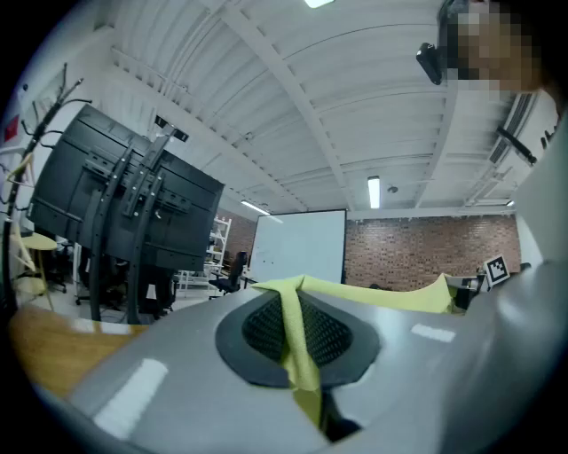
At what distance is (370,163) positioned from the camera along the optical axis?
2035 millimetres

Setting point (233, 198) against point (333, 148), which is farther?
point (233, 198)

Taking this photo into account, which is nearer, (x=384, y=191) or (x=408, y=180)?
(x=408, y=180)

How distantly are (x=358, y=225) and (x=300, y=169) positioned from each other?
2245 millimetres

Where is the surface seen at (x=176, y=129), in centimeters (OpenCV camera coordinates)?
(-67.3, -58.3, 57.5)

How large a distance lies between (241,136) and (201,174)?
1517 mm

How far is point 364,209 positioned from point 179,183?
403.5 centimetres

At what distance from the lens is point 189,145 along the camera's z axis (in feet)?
6.903

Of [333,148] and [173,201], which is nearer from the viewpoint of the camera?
[173,201]

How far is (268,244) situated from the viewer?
64.19 inches

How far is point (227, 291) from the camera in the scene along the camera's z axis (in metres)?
2.255

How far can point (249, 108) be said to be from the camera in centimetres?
140.0

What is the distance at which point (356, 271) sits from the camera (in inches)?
121.95

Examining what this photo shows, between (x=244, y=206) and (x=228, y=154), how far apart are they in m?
2.572

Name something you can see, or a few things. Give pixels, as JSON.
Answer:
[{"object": "cloth", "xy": [298, 332]}]

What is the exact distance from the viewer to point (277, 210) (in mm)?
5019

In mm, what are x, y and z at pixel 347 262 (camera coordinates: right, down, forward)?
(1600, 971, 3286)

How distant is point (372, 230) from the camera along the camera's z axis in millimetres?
3240
